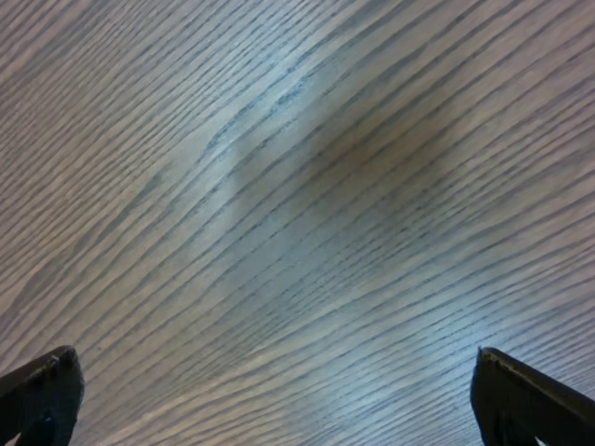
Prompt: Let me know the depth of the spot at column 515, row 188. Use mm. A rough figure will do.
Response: 213

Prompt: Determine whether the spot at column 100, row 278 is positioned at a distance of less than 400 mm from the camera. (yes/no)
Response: Yes

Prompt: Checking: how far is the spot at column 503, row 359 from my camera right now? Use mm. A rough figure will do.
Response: 87

